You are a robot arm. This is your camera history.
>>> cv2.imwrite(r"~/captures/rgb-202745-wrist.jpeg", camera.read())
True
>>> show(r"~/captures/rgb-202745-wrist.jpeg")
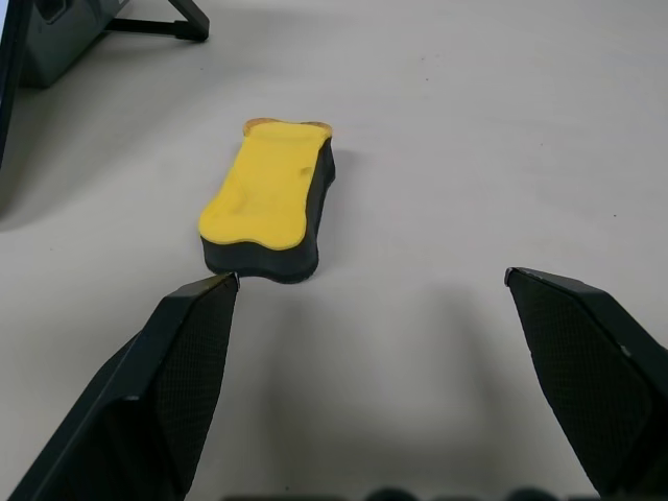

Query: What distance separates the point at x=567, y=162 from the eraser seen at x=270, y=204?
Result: Straight line: 13.7 cm.
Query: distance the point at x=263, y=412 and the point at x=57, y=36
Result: Estimated: 21.5 cm.
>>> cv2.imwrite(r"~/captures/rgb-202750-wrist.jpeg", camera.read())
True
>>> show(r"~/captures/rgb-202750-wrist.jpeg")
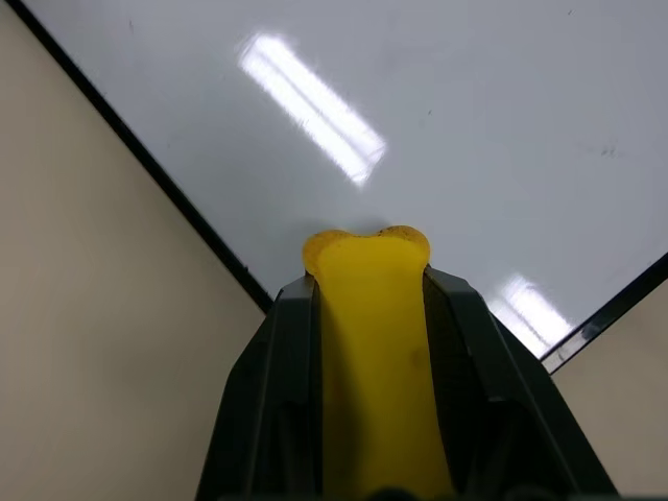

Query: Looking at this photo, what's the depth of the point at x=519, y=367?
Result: Approximately 6.6 cm.
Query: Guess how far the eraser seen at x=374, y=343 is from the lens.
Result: Somewhere near 9.2 cm.
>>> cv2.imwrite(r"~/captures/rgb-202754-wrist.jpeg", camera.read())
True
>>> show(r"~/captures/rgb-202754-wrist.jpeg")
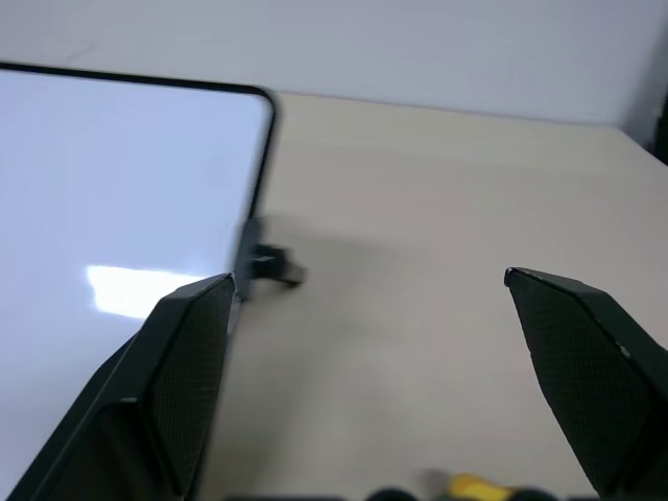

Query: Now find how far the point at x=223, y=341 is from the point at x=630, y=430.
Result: Straight line: 7.8 cm.
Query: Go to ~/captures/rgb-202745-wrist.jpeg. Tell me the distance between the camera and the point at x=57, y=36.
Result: 20.6 cm from the camera.
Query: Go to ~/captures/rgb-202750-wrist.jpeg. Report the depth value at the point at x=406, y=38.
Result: Roughly 11.8 cm from the viewpoint.
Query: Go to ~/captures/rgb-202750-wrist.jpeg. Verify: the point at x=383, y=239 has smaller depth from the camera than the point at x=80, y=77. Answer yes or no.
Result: Yes.
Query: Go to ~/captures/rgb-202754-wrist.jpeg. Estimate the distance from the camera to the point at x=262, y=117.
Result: Estimated at 18.5 cm.
